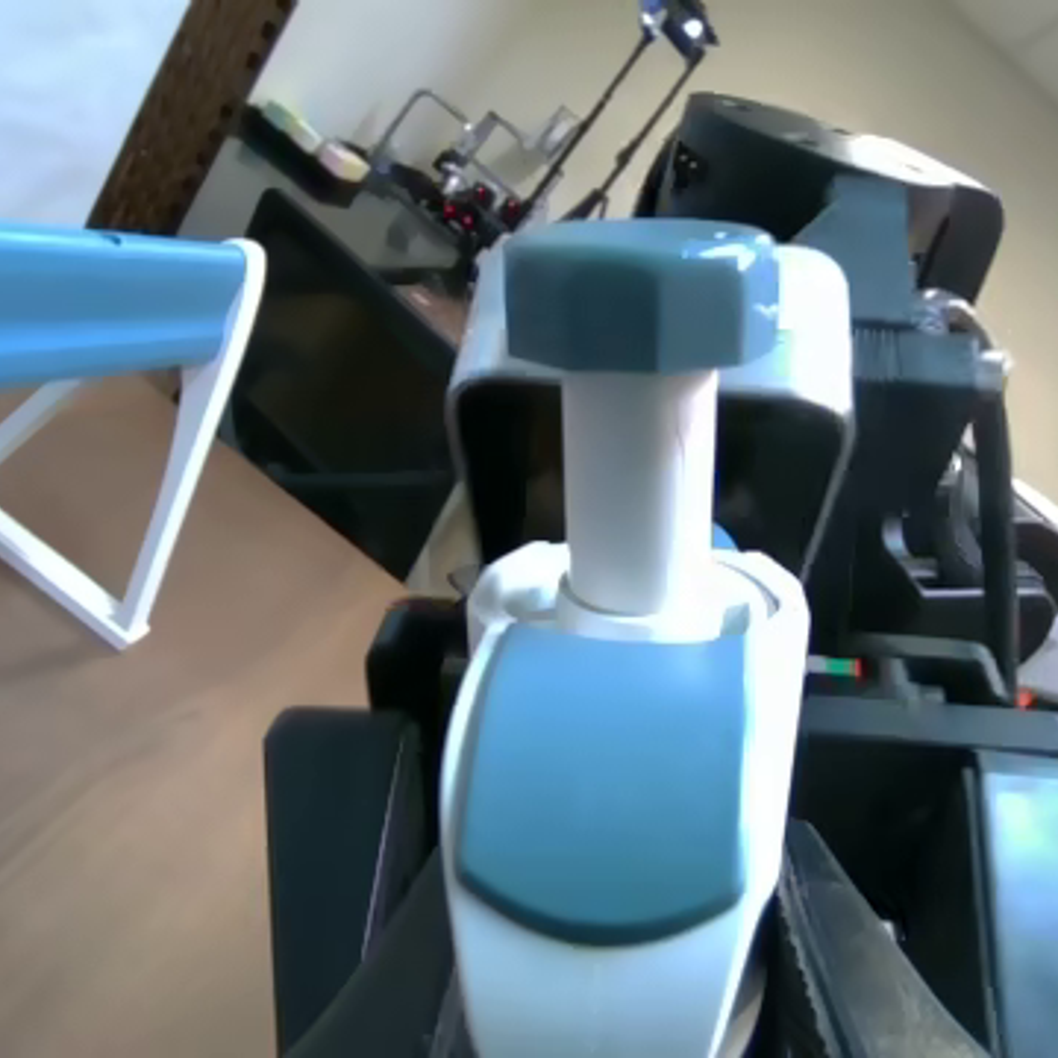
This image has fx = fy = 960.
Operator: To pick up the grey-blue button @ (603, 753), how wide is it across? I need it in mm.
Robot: 19 millimeters
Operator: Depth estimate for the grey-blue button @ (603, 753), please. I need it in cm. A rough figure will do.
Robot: 7 centimeters
